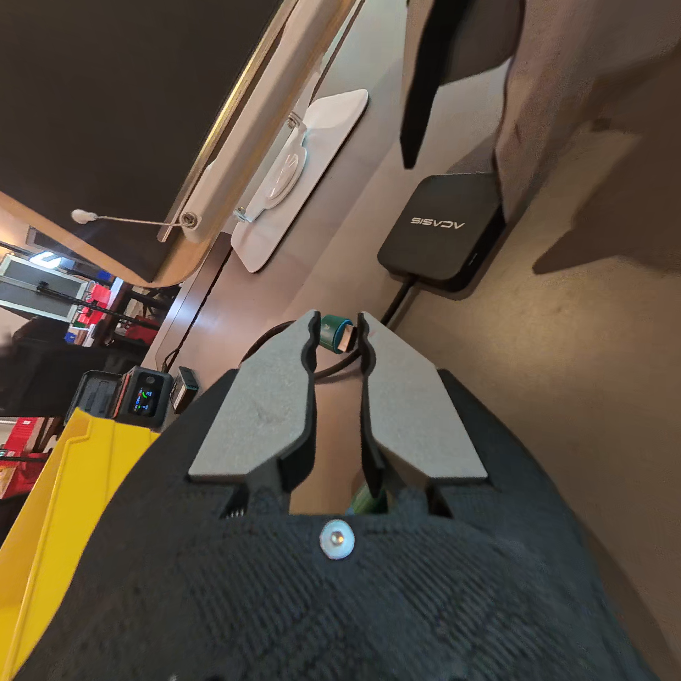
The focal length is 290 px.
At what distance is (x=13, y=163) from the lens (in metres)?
0.21

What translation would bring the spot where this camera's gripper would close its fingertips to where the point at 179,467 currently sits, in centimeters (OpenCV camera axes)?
(-3.6, 4.4, -8.7)

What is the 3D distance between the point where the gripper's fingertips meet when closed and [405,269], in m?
0.04

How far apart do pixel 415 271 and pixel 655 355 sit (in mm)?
97

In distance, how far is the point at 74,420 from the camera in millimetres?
210

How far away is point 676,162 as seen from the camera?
0.344 feet

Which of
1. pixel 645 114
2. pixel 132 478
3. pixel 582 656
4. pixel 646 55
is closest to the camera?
pixel 582 656

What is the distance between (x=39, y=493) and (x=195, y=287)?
0.34 metres

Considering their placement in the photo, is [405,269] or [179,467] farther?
[405,269]

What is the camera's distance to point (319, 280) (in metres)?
0.24

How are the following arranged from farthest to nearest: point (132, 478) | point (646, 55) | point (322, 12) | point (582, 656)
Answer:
1. point (322, 12)
2. point (646, 55)
3. point (132, 478)
4. point (582, 656)

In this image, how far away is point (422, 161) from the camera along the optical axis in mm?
201

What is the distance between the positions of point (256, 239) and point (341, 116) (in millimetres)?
166

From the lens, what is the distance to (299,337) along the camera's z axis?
0.11 meters

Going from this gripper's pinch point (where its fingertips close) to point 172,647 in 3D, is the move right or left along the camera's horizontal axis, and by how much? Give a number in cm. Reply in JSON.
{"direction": "left", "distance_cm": 2.3}

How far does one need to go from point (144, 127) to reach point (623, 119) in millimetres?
292

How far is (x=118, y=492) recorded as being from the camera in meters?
0.06

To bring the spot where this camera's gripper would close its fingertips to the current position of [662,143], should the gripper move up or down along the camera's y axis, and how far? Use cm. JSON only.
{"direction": "up", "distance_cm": 6.1}

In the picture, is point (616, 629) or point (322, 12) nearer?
point (616, 629)

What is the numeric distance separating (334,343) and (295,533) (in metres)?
0.12

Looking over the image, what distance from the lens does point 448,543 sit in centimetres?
4.9

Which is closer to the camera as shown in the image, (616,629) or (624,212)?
(616,629)

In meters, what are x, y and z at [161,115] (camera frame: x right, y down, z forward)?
(-0.134, -0.169, 0.214)

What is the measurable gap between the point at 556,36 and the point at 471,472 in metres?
0.12

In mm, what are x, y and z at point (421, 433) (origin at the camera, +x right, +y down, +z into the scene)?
(21, 24, 73)

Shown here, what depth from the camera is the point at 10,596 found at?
24.2 cm

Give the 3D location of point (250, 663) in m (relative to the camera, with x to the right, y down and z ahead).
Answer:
(-0.012, 0.043, 0.038)
